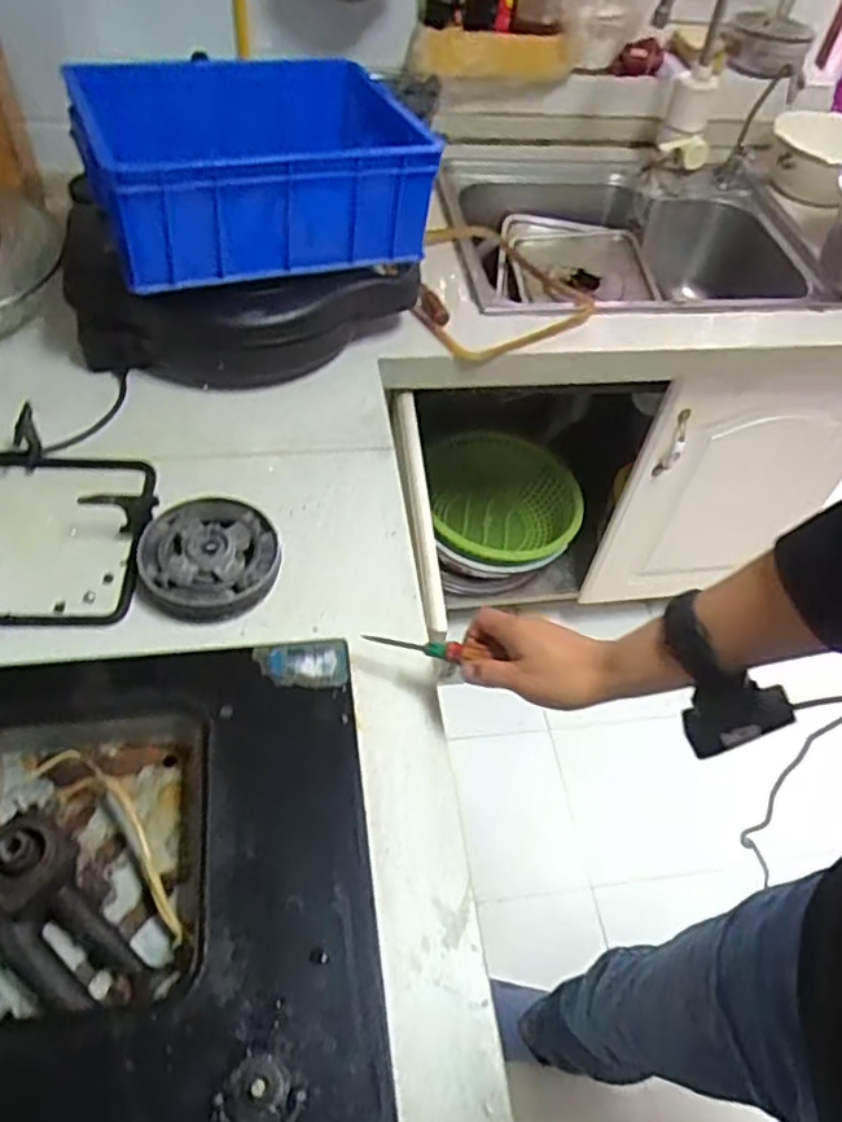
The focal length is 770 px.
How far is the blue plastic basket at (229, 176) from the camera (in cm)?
83.8
